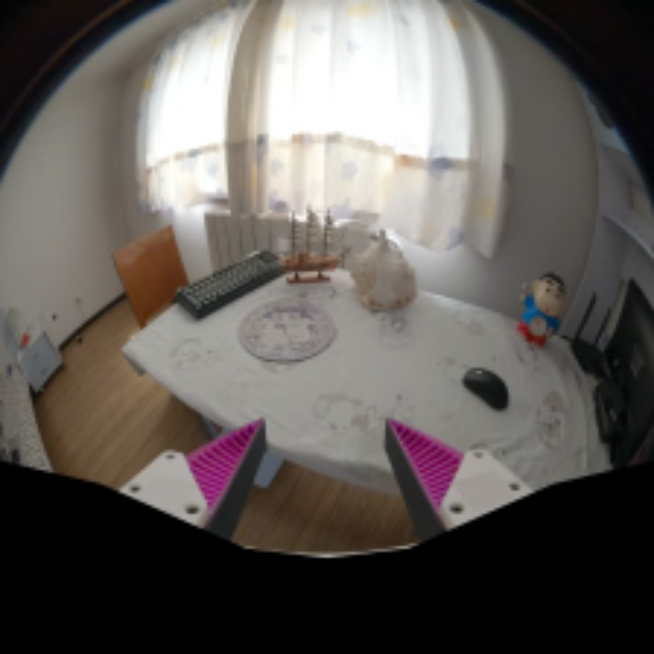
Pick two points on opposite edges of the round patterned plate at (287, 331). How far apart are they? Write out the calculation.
Physical size: about 21.8 cm
Edge pixels: (240, 331), (334, 331)
Size in the image = 334 - 240 = 94 px
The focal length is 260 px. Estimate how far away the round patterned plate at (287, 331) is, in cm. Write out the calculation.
Distance = focal length * physical size / size in the image = 260 * 21.8 / 94 = 60.3 cm
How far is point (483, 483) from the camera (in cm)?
7.0
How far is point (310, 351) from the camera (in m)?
0.54
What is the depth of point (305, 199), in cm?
92.4
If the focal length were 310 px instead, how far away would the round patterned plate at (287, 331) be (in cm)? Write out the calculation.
Distance = focal length * physical size / size in the image = 310 * 21.8 / 94 = 71.9 cm
